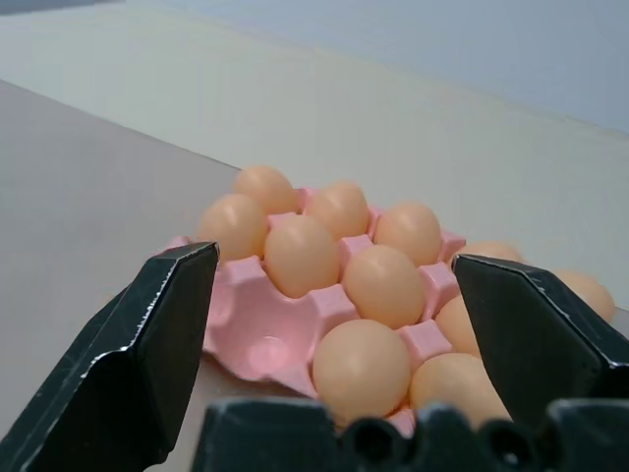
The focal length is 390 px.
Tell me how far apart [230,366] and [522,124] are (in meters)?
0.491

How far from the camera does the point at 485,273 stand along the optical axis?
88mm

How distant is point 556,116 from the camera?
53.3 centimetres

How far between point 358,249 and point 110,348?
16.0 cm

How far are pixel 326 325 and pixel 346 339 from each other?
22 millimetres

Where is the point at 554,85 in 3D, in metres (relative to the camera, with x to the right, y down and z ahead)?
(0.332, -0.201, 0.519)

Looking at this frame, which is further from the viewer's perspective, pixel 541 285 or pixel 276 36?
pixel 276 36

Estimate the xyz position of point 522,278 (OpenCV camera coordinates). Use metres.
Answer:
(0.041, 0.009, 0.074)

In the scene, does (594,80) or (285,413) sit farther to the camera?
(594,80)

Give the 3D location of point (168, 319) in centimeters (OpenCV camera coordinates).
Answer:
(-2.4, 1.5, 6.6)

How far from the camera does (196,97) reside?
0.429 meters

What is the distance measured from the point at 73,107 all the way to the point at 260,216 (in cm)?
28.3

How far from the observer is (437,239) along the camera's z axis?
0.217 metres

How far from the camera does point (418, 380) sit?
0.151 metres

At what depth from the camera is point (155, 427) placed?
0.063 metres

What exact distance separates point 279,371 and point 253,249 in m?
0.072

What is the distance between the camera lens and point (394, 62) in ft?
1.924

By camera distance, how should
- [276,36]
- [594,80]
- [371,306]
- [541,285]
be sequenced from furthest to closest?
1. [276,36]
2. [594,80]
3. [371,306]
4. [541,285]

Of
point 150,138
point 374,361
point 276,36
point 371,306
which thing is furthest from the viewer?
point 276,36

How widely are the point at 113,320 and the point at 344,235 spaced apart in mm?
171

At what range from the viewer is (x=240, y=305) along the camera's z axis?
0.185 metres

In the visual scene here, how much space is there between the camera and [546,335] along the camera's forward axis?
0.221 feet

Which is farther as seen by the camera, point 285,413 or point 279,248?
point 279,248
